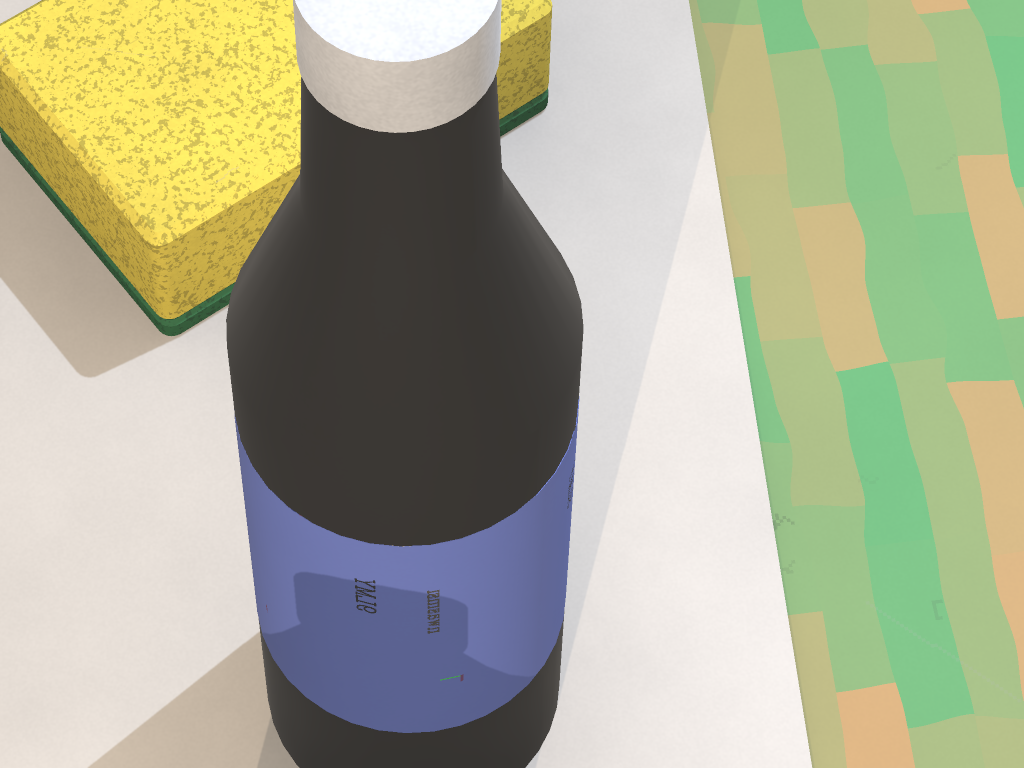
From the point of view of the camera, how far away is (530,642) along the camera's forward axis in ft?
1.928

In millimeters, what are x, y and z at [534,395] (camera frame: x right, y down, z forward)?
(4, 2, 515)

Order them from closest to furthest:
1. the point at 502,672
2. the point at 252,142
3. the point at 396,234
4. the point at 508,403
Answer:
the point at 396,234, the point at 508,403, the point at 502,672, the point at 252,142

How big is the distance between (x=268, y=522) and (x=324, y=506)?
0.085 feet

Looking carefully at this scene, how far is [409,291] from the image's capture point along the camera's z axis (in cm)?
48.9

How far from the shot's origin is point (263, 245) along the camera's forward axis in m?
0.514

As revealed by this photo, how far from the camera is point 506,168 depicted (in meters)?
0.714

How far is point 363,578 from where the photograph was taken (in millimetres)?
545

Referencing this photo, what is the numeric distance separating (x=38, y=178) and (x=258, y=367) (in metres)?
0.205

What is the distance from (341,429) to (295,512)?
0.106 feet

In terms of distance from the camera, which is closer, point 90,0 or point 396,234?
point 396,234

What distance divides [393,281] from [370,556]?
0.067m

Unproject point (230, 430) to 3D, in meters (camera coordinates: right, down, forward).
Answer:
(-0.060, 0.010, 0.677)

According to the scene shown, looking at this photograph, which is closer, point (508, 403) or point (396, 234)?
point (396, 234)

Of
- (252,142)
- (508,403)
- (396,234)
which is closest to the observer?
(396,234)

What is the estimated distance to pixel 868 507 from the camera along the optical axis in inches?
26.44

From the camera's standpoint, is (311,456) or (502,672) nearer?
(311,456)

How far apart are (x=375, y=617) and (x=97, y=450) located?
0.136 meters

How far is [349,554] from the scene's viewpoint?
0.539m

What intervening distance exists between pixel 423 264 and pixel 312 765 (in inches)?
6.83

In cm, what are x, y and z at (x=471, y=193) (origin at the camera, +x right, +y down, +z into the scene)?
(-0.6, -2.9, 47.7)

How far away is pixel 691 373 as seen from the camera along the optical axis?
2.252 ft

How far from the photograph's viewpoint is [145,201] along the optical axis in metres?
0.661
